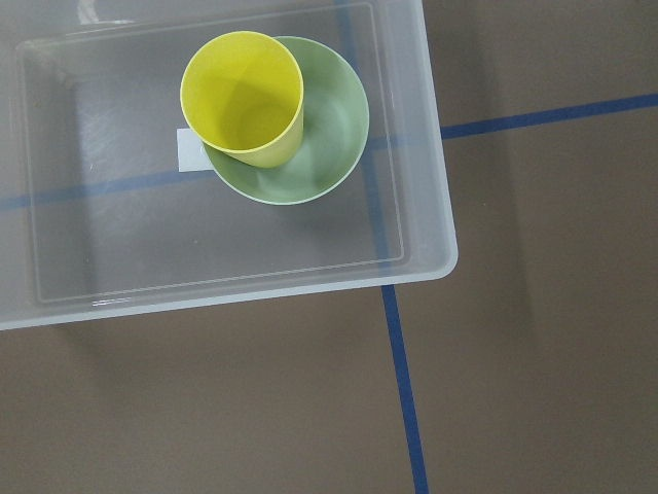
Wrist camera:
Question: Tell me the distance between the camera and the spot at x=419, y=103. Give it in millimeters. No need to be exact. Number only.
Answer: 302

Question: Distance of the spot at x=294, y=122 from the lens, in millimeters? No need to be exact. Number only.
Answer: 304

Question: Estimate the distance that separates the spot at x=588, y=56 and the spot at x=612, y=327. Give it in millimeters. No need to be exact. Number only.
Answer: 214

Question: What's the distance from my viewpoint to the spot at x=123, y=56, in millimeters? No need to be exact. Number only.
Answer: 385

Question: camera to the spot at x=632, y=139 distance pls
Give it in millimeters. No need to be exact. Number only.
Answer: 373

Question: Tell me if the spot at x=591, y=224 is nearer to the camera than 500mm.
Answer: Yes

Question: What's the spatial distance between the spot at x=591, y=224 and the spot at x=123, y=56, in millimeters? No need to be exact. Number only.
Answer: 393

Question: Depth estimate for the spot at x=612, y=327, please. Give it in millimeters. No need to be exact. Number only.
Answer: 363

